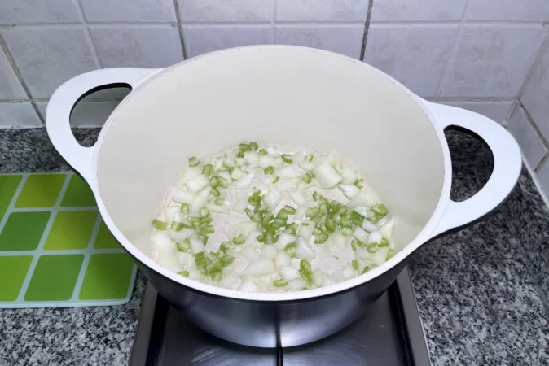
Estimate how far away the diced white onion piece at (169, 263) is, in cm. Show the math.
Opposite edges: (156, 255), (182, 269)
True size ~ 4.8 cm
Apparent size = sqrt((182 - 156)**2 + (269 - 255)**2) = 30 px
Focal length ~ 430 px
Distance = focal length * true size / apparent size = 430 * 4.8 / 30 = 68.8 cm
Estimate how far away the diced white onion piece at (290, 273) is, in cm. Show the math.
Opposite edges: (279, 273), (299, 273)
True size ~ 2.9 cm
Apparent size = 299 - 279 = 20 px
Distance = focal length * true size / apparent size = 430 * 2.9 / 20 = 62.4 cm
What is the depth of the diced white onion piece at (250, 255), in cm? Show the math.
Opposite edges: (241, 254), (260, 254)
True size ~ 3.0 cm
Apparent size = 260 - 241 = 19 px
Distance = focal length * true size / apparent size = 430 * 3.0 / 19 = 67.9 cm
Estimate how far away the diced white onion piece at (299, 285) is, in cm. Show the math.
Opposite edges: (291, 285), (306, 285)
True size ~ 2.3 cm
Apparent size = 306 - 291 = 15 px
Distance = focal length * true size / apparent size = 430 * 2.3 / 15 = 65.9 cm
